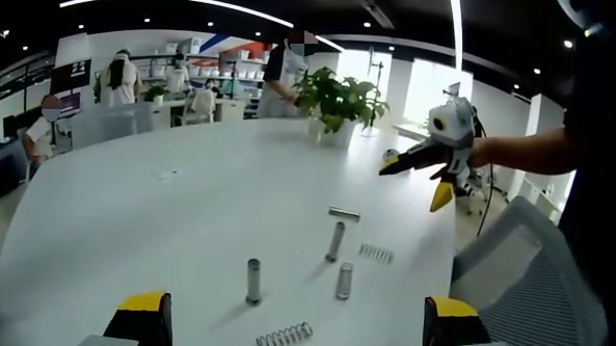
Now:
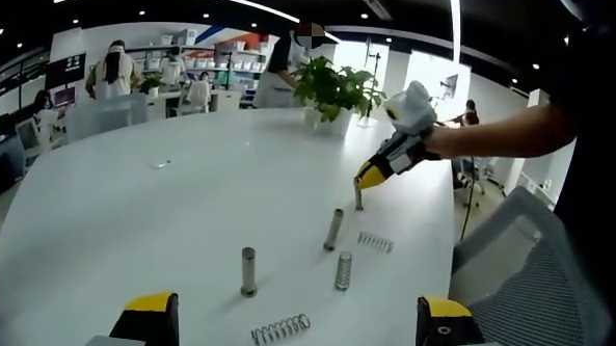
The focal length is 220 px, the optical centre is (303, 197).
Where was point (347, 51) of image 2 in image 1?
[350, 60]
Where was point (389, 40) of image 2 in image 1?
[391, 48]
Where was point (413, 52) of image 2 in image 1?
[416, 60]
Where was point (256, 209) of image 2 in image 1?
[260, 220]
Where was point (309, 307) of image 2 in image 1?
[311, 315]
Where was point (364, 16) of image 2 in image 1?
[366, 24]
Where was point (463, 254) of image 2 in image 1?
[463, 263]
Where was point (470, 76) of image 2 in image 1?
[472, 83]
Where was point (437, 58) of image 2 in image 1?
[440, 66]
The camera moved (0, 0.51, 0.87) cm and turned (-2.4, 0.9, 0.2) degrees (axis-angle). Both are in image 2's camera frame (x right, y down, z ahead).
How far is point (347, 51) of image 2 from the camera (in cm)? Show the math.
Match in image 1: (350, 60)
Lens distortion: too large to triangulate
Estimated depth ≈ 479.3 cm
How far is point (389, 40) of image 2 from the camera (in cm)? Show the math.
Match in image 1: (391, 48)
Lens distortion: too large to triangulate
Estimated depth ≈ 409.1 cm
